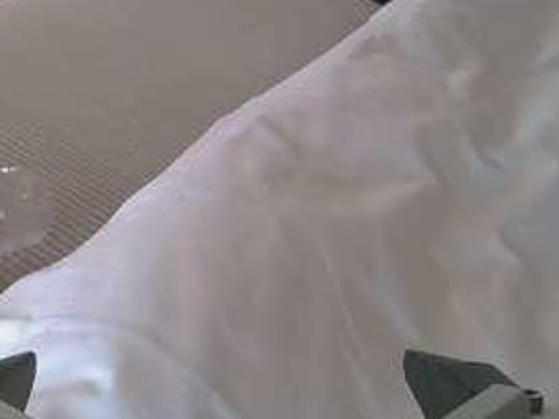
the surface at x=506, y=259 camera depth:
54.7 cm
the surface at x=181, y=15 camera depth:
119.3 cm
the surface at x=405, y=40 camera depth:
80.1 cm
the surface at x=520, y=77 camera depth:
86.8 cm
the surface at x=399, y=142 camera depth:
58.4 cm
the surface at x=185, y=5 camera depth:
123.0 cm
